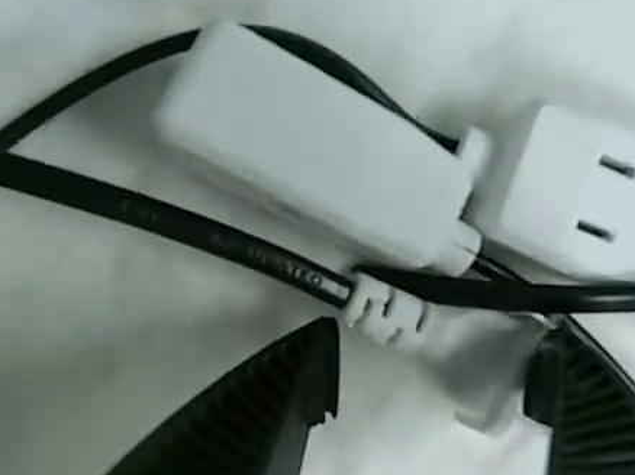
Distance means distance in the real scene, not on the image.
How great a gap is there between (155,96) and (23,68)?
2.6 centimetres

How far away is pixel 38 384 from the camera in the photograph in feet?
0.436

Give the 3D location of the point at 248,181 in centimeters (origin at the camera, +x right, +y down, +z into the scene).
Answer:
(-1.2, -1.0, 11.4)

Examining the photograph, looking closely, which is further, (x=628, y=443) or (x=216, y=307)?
(x=216, y=307)

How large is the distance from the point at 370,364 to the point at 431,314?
0.63 inches

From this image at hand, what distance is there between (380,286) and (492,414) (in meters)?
0.037

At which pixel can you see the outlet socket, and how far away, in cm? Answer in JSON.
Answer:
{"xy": [622, 202], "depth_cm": 11.2}

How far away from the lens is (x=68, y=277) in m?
0.133

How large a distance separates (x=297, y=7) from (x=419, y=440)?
0.299 feet

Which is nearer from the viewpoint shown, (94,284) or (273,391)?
(273,391)

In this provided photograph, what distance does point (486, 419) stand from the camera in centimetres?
13.2

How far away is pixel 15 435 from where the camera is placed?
0.133 meters

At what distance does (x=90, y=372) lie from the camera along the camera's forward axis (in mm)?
133

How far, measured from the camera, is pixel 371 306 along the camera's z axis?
124 mm

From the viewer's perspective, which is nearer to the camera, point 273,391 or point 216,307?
point 273,391

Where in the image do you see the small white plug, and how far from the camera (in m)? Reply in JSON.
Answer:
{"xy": [477, 377], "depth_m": 0.132}

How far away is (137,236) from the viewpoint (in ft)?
0.437

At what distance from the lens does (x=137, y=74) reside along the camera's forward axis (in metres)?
0.134

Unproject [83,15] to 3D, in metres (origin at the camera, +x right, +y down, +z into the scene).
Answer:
(-0.046, -0.044, 0.135)
